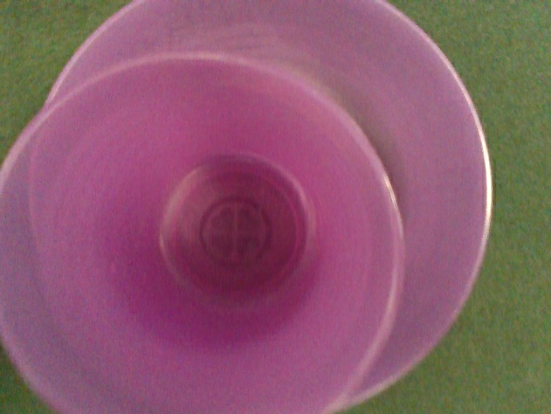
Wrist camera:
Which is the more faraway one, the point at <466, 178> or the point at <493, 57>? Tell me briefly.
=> the point at <493, 57>
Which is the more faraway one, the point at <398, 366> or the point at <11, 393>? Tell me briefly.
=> the point at <11, 393>
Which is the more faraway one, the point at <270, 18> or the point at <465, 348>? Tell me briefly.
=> the point at <465, 348>
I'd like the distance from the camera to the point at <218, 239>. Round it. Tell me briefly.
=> Around 18 centimeters.
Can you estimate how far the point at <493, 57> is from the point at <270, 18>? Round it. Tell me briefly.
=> It's about 8 centimeters.
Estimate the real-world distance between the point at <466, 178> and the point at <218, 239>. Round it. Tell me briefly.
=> Around 8 centimeters.
